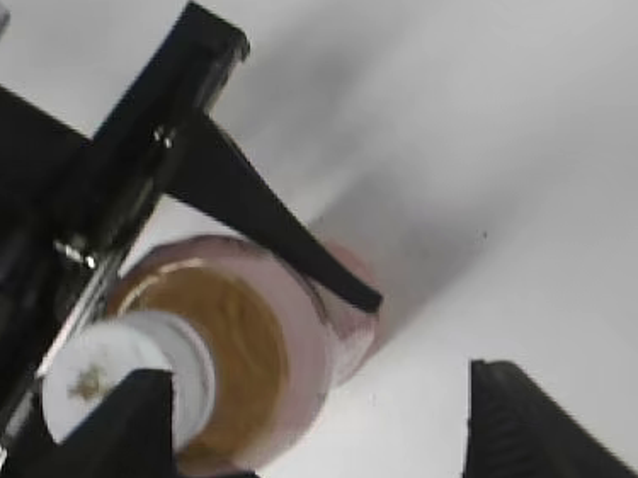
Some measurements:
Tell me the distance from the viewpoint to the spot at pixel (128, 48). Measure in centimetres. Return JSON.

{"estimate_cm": 40.3}

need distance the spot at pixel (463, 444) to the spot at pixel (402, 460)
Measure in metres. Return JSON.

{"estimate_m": 0.028}

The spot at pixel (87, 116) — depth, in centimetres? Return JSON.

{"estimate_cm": 40.7}

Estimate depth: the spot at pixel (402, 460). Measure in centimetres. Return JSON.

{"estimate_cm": 37.1}

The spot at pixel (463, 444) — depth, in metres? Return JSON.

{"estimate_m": 0.365}

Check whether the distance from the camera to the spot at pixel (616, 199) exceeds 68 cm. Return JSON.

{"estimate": false}

